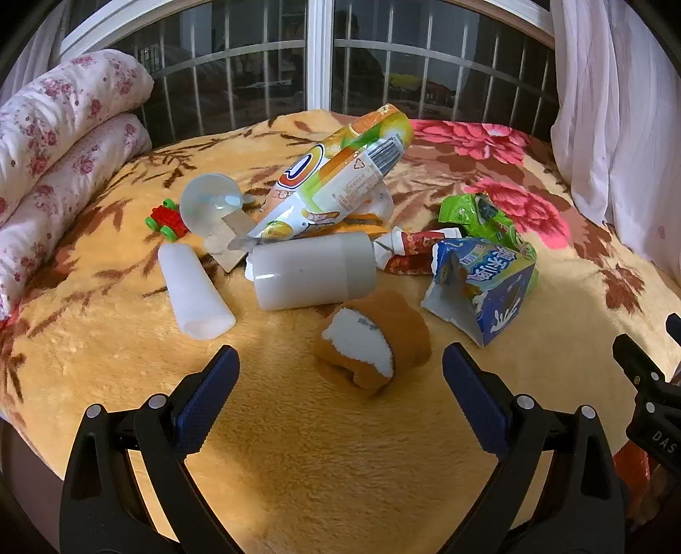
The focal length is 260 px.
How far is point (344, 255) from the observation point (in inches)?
6.40

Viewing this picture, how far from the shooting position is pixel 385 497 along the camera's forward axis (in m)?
0.09

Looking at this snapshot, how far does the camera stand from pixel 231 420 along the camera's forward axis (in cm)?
11.1

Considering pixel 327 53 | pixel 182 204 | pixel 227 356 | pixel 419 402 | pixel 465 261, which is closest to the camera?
pixel 227 356

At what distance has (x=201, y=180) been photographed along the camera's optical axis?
0.21 metres

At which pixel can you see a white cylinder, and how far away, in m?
(315, 271), 0.161 m

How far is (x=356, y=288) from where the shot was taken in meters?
0.17

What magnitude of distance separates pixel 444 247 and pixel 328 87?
53.4cm

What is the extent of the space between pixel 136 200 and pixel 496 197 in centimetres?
52.7

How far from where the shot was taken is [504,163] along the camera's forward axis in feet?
1.47

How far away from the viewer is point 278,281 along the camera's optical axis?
0.519 ft

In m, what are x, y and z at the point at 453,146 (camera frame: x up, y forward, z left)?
(0.278, 0.471, -0.237)

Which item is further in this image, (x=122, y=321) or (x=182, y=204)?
(x=182, y=204)

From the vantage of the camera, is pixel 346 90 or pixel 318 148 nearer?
pixel 318 148

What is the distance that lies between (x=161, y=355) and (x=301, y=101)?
713mm

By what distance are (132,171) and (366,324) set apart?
1.724 ft

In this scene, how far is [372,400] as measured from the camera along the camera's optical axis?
123mm

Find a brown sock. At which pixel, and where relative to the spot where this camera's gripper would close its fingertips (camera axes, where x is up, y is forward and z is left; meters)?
(375,341), offset (0.008, -0.023, -0.014)

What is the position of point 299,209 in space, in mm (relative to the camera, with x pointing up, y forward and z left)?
(43, 159, 27)

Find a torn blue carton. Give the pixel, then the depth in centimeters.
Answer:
(485, 286), 12.8 centimeters
